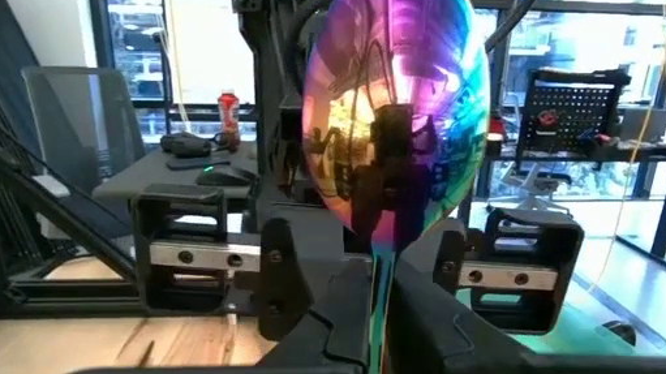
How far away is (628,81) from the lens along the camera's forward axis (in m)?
2.038

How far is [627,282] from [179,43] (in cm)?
322.5

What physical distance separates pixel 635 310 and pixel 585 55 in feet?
7.335

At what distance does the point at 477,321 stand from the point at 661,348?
2.425 metres

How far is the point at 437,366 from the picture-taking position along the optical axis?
61 millimetres

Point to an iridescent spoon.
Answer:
[400,100]

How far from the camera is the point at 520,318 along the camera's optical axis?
19.2 centimetres

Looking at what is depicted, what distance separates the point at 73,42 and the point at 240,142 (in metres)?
2.348

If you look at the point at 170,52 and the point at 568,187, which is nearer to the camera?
the point at 170,52

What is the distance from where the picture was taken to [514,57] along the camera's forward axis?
347.7cm

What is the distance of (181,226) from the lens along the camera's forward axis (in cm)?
18.0

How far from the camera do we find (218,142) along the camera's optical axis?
1.274 meters

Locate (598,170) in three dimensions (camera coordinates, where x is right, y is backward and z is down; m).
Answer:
(2.161, -3.421, -0.137)

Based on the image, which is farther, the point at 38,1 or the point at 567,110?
the point at 38,1

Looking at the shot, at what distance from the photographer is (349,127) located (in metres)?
0.090

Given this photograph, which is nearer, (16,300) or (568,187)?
(16,300)

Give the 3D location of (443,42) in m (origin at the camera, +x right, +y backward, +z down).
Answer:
(0.022, -0.086, -0.029)

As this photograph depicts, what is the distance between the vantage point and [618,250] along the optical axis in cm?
293.0
